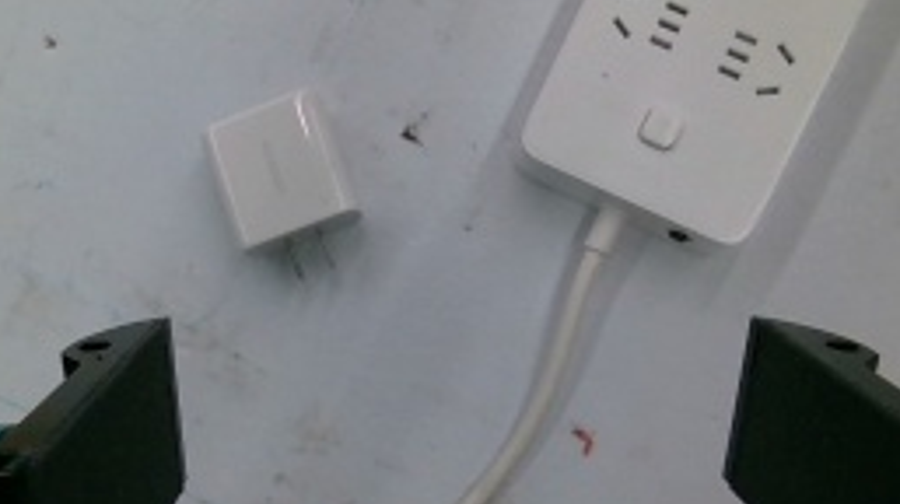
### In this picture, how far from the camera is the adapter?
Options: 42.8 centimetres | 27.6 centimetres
27.6 centimetres

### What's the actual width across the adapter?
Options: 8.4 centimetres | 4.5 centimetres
4.5 centimetres

